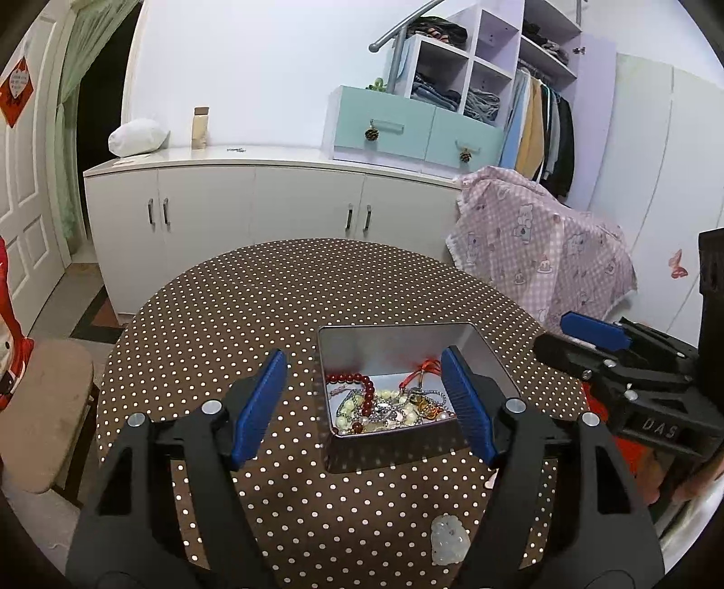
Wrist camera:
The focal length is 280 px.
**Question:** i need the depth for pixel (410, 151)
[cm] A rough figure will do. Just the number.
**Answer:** 100

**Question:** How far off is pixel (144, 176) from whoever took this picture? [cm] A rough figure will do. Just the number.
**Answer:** 70

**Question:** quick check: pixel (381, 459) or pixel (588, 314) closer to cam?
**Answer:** pixel (381, 459)

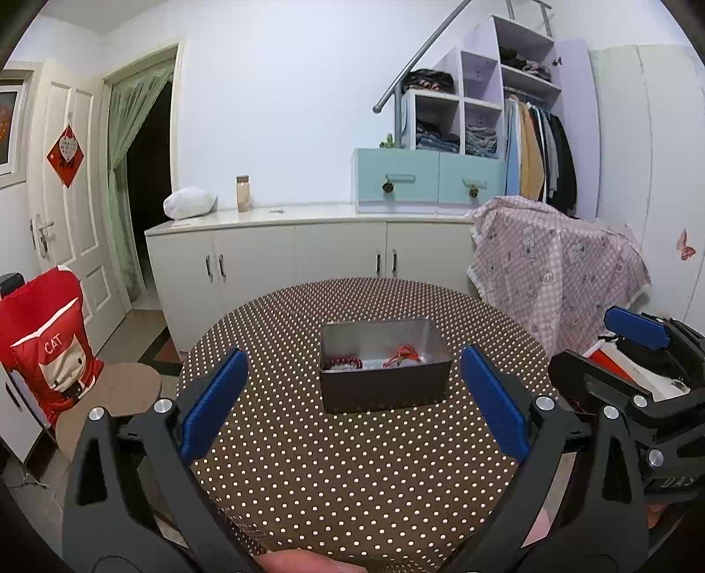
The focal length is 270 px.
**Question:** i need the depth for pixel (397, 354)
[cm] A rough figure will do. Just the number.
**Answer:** 36

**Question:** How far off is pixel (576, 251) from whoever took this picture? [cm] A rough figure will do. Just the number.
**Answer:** 70

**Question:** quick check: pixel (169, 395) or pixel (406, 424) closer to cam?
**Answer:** pixel (406, 424)

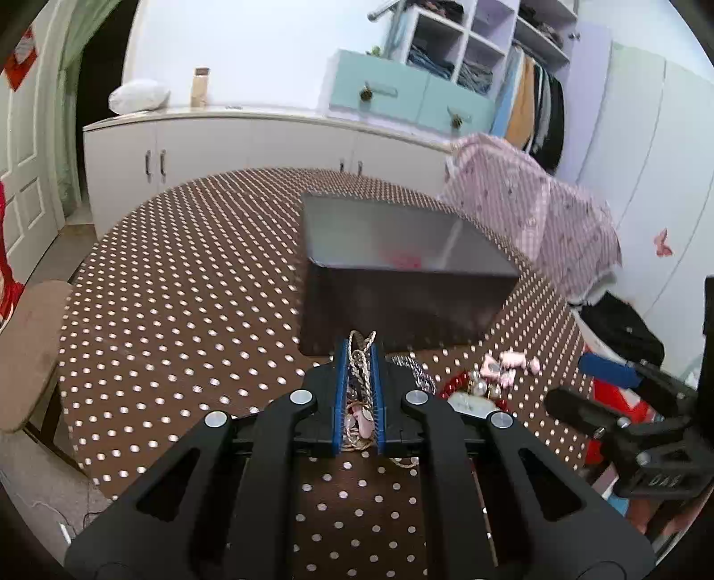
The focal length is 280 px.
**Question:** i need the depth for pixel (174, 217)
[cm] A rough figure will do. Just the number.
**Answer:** 25

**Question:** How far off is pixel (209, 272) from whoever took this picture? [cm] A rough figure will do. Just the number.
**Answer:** 20

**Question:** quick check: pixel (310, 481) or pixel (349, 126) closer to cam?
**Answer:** pixel (310, 481)

